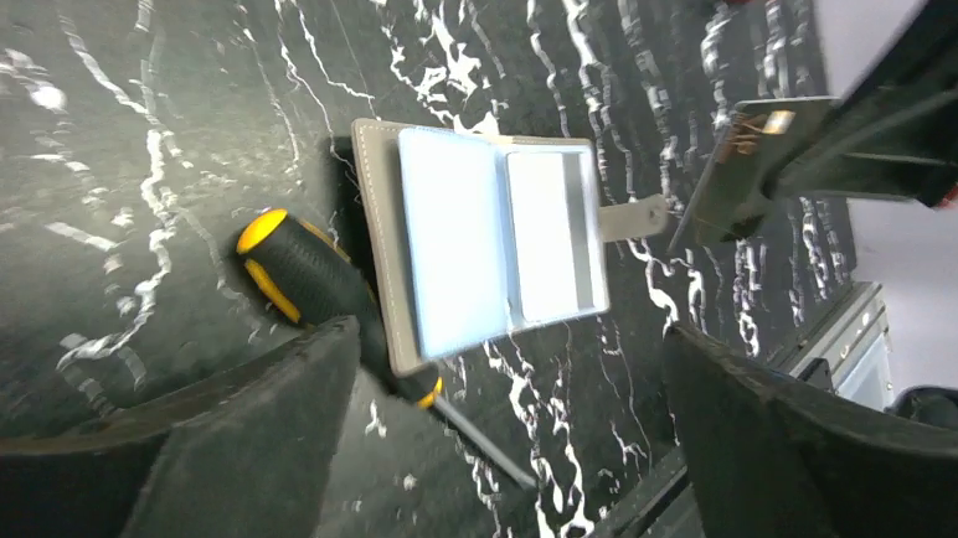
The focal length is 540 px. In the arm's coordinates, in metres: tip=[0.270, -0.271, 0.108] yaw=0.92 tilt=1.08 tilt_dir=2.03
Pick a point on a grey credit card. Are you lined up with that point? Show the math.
Grey credit card: pixel (772, 125)
Spot straight below the gripper: (376, 317)
Offset right in the picture ~ 0.140 m
Offset up in the picture ~ 0.084 m
Picture right, in the arm's axes = (cos(yaw), sin(yaw)) = (cos(0.92), sin(0.92)) = (0.606, 0.796)
Picture up, in the arm's axes = (-sin(yaw), cos(yaw)) = (-0.796, 0.606)
Move = offset right * picture right + offset up * picture up = 0.140 * (0.606, 0.796) + 0.084 * (-0.796, 0.606) = (0.018, 0.162) m
Target = tip + move = (0.270, -0.271) + (0.018, 0.162) = (0.288, -0.109) m
Length of the move = sqrt(0.018**2 + 0.162**2) = 0.163 m
Lined up (within 0.02 m)? 0.163 >= 0.02, so no
